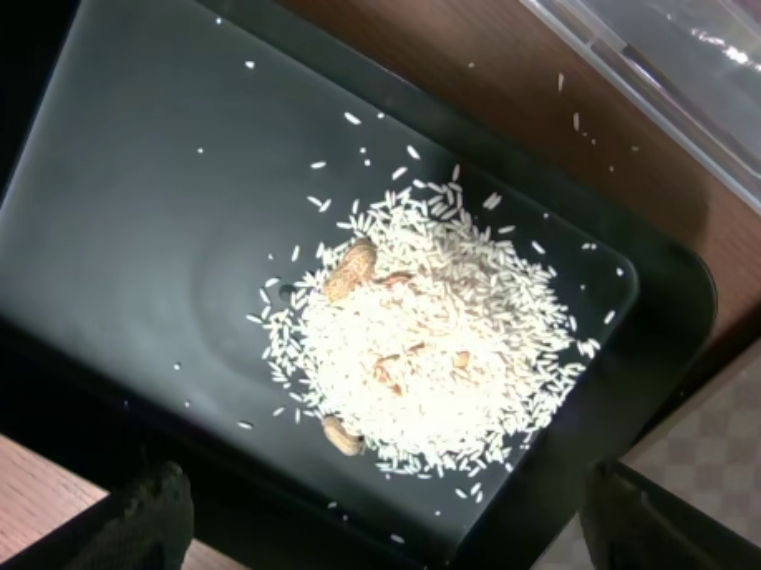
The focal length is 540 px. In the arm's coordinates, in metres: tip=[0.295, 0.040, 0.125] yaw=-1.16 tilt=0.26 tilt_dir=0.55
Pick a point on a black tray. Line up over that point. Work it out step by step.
Black tray: pixel (63, 198)
Spot straight below the gripper: (389, 322)
Error right in the image ≈ -0.137 m
Error up in the image ≈ 0.049 m
Image right, in the arm's axes = (cos(yaw), sin(yaw)) = (cos(-1.16), sin(-1.16)) = (0.399, -0.917)
Image up, in the arm's axes = (-sin(yaw), cos(yaw)) = (0.917, 0.399)
Move = error right * image right + error up * image up = -0.137 * (0.399, -0.917) + 0.049 * (0.917, 0.399) = (-0.010, 0.145) m
New position = tip + move = (0.295, 0.040) + (-0.010, 0.145) = (0.285, 0.185) m
Distance to move = sqrt((-0.010)^2 + 0.145^2) = 0.145 m
Lined up before moving (within 0.02 m)? 0.145 >= 0.02, so no
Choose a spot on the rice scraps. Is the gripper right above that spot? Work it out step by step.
Rice scraps: pixel (416, 358)
Spot straight below the gripper: (389, 322)
Error right in the image ≈ 0.011 m
Error up in the image ≈ -0.014 m
Image right, in the arm's axes = (cos(yaw), sin(yaw)) = (cos(-1.16), sin(-1.16)) = (0.399, -0.917)
Image up, in the arm's axes = (-sin(yaw), cos(yaw)) = (0.917, 0.399)
Move = error right * image right + error up * image up = 0.011 * (0.399, -0.917) + (-0.014) * (0.917, 0.399) = (-0.008, -0.016) m
New position = tip + move = (0.295, 0.040) + (-0.008, -0.016) = (0.287, 0.024) m
Distance to move = sqrt((-0.008)^2 + (-0.016)^2) = 0.018 m
Lined up (within 0.02 m)? 0.018 < 0.02, so yes
